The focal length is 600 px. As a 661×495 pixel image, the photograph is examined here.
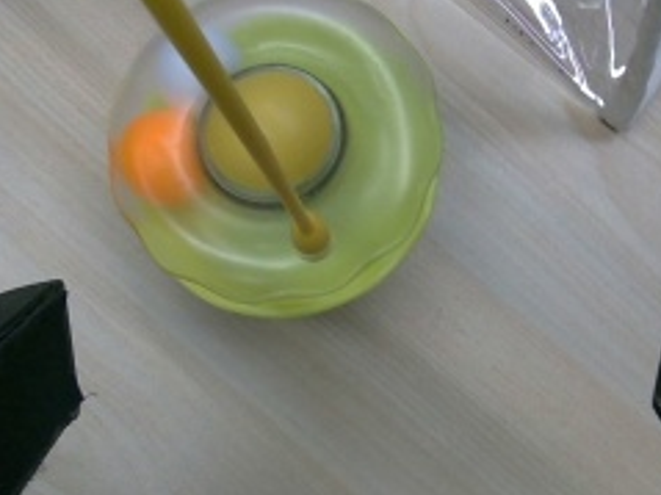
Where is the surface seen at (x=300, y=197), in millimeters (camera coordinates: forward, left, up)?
(147, 7, 12)

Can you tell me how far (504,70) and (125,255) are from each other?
146 mm

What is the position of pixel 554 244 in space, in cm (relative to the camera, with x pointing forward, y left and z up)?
(20.8, -7.6, 0.1)

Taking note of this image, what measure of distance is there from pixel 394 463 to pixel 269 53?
131 mm

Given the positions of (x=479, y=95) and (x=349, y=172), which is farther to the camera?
(x=479, y=95)

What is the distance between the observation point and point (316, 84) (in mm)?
147

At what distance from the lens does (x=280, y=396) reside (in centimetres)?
19.4

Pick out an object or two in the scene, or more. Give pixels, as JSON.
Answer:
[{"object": "thin yellow cord", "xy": [197, 56]}, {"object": "round yellow-green toy", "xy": [280, 150]}, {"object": "clear plastic pouch", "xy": [612, 1]}]

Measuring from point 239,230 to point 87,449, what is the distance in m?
0.097

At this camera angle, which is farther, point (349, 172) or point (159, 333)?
point (159, 333)

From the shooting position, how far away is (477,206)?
0.208 m

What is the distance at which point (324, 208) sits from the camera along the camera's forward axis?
0.148 metres

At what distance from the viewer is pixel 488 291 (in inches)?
8.02

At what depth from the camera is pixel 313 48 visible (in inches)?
5.87

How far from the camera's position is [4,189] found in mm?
197

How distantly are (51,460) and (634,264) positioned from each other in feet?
0.670

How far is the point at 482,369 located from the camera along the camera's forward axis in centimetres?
20.0
